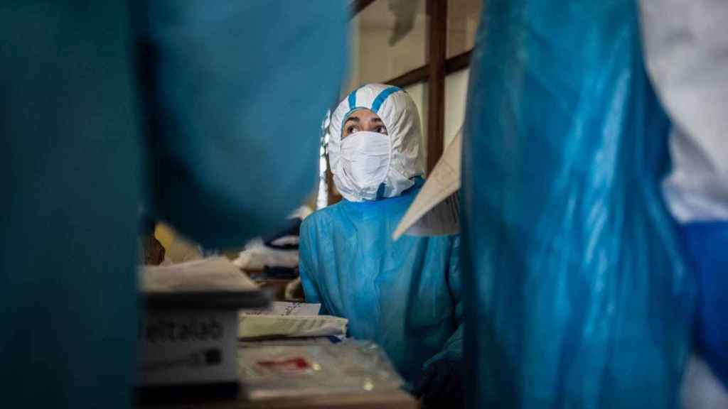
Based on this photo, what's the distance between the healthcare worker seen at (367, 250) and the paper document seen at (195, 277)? about 137 cm
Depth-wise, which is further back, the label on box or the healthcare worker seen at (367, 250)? the healthcare worker
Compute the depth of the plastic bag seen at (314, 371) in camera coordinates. about 159 cm
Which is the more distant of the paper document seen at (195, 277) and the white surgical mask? the white surgical mask
